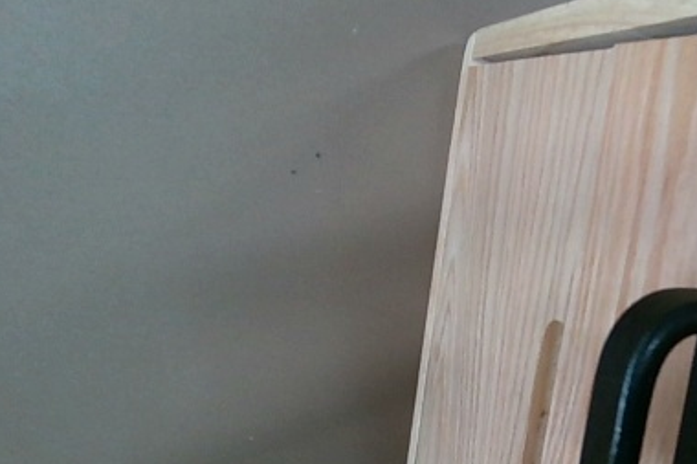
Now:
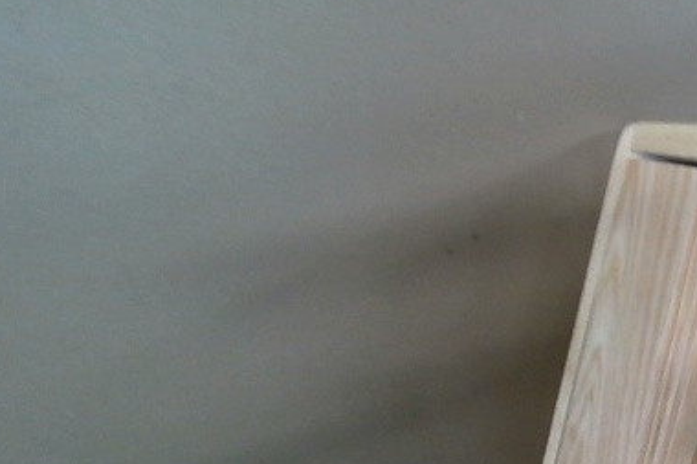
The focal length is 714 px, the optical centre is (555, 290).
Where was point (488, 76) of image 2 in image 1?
out of view
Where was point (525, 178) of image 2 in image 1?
[367, 93]
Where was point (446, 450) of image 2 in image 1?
[312, 378]
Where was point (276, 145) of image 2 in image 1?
[87, 63]
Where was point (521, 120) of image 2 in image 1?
[357, 32]
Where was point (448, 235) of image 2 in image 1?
[290, 155]
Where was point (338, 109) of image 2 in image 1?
[153, 23]
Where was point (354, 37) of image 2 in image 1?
out of view
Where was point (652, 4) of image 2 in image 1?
out of view
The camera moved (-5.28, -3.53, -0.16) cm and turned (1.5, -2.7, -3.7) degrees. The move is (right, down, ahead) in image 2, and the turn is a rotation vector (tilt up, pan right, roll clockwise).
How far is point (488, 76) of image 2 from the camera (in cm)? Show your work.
Same point in image 1: out of view, so can't triangulate
Estimated depth ≈ 32.6 cm
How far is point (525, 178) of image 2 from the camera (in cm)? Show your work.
Same point in image 1: (367, 93)
Lens distortion: small
With the camera's turn undone = (367, 93) rotated by (-1.5, 2.7, 3.7) degrees = (416, 105)
Shift in x = 416 - 525 = -109 px
Pixels from centre = 416 - 555 = -139 px
Depth = (focal length × move right - pixels from centre × move ahead) / shift = (714 × (-5.28) - (-139) × (-0.16)) / (-109) = (-3769.92 - 22.24) / (-109) = -3792.16 / (-109) = 34.8 cm
